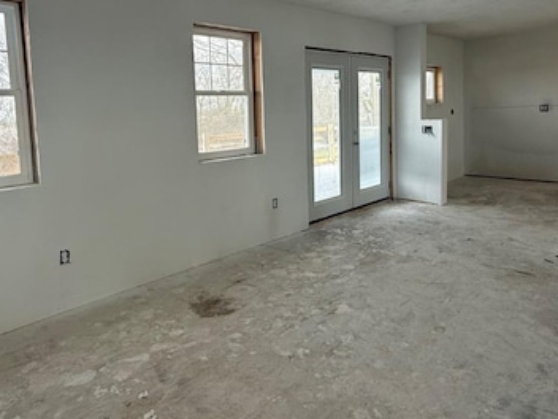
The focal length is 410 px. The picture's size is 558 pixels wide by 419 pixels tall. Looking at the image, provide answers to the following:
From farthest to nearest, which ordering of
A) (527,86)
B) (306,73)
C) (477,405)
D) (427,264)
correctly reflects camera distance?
1. (527,86)
2. (306,73)
3. (427,264)
4. (477,405)

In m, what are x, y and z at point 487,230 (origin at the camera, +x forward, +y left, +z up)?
(4.67, -2.32, -0.19)

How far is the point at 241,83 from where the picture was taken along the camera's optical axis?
4.07m

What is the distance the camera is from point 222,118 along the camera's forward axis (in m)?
3.98

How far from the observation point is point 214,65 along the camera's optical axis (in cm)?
379

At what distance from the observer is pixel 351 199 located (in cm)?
565

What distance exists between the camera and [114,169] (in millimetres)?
3215

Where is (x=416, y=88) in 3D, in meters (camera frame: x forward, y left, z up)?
(5.66, -1.98, 1.78)

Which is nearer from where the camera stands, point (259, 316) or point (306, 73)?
point (259, 316)

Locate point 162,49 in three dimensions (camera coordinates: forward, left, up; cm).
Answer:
(328, 100, 138)

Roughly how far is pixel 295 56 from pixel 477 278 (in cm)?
285

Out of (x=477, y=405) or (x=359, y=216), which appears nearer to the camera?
(x=477, y=405)

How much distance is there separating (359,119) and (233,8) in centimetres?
243

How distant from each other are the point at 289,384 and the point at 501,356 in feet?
4.04

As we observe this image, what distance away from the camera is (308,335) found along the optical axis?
274 cm

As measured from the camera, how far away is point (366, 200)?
594 cm

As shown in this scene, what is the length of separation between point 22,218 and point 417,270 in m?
3.13

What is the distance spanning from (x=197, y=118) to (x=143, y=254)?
1297 millimetres

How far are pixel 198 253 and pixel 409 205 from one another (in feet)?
10.9

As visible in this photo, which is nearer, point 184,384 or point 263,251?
point 184,384

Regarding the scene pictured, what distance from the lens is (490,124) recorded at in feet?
25.1

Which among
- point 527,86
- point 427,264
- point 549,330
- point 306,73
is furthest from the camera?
point 527,86

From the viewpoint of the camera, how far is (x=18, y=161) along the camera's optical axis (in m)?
2.84
